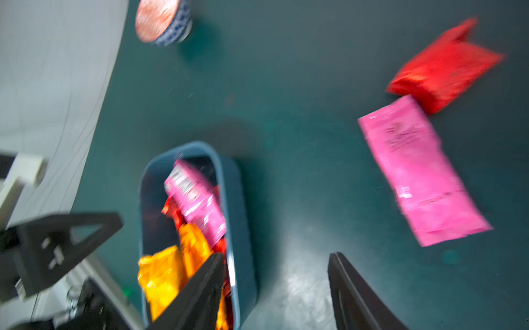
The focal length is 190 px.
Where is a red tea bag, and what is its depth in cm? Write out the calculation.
Pixel: (439, 73)
Edge pixels: (426, 48), (462, 92)
Span in the image = √((462 − 426)² + (92 − 48)²) = 57 px
True span ≈ 5.8 cm
Distance from the camera = focal length × true span ÷ span in the image = 190 × 5.8 ÷ 57 = 19.3 cm
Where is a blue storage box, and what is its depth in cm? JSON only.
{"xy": [158, 230], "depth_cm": 30.2}
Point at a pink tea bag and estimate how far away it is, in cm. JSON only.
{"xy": [441, 213], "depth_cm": 17.3}
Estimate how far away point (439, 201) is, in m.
0.174
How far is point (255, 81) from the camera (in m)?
0.310
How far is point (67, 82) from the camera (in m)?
0.455
